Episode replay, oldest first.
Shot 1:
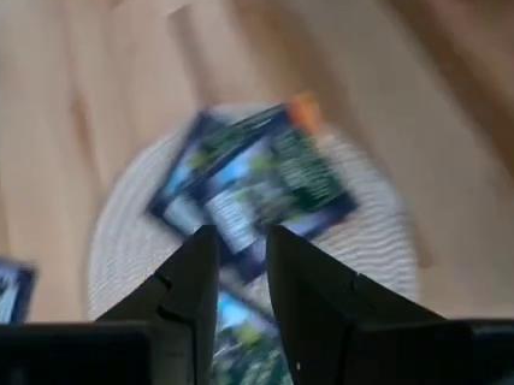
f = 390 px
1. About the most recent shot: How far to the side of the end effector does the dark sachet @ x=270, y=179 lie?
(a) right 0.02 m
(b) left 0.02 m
(a) right 0.02 m
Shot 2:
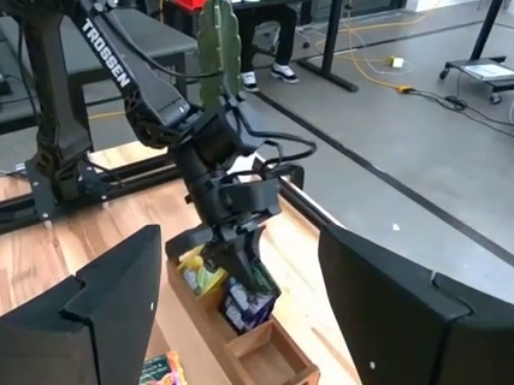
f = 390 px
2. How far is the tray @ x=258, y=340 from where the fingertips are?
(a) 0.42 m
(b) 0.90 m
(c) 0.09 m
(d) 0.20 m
(a) 0.42 m
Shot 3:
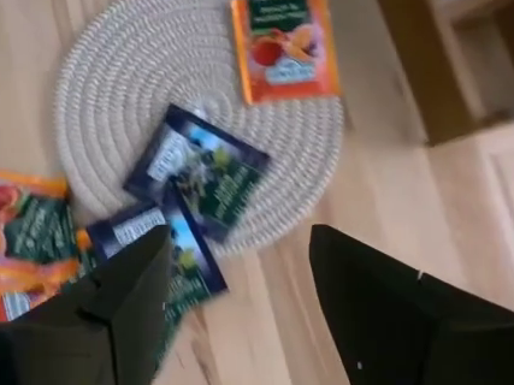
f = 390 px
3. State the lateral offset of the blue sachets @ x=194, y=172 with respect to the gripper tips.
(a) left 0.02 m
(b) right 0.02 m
(a) left 0.02 m
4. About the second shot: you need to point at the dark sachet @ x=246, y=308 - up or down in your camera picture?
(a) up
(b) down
(b) down
